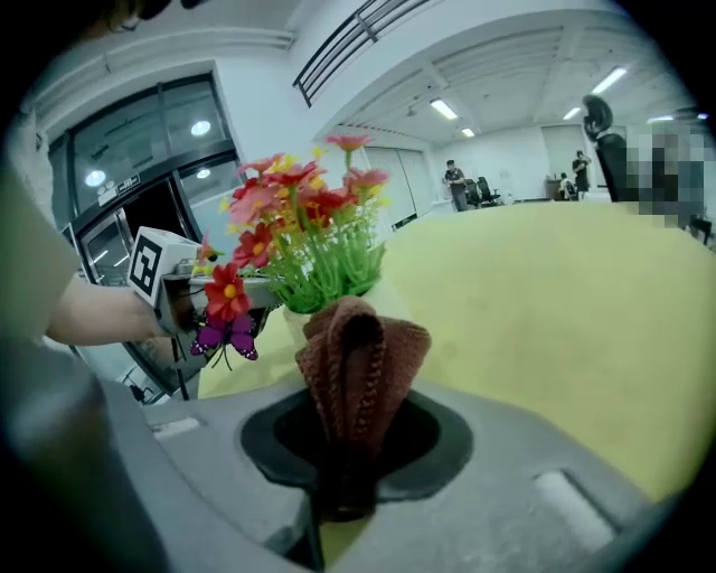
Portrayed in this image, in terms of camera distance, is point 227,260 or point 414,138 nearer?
point 227,260

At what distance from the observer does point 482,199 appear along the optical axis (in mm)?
4703

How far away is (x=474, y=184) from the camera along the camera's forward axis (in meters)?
4.393

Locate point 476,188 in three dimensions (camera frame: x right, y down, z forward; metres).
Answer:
(3.850, -3.352, 4.477)

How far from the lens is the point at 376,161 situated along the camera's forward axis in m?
3.487

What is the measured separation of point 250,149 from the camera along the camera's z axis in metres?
1.710

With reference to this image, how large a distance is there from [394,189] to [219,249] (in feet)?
13.428

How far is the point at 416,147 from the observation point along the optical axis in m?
4.305

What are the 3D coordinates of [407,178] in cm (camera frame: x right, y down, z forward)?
(141.0, -328.1, 438.0)

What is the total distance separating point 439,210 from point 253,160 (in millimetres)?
4164

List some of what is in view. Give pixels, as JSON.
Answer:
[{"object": "purple butterfly ornament", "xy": [229, 337]}, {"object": "folded brown knitted cloth", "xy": [358, 357]}, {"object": "flower pot", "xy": [292, 320]}]

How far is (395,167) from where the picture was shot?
3995 millimetres

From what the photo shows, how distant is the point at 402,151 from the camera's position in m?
4.140

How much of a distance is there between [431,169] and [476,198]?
187.0cm

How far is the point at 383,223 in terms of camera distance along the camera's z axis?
11.805 feet

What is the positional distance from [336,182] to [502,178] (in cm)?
558.8
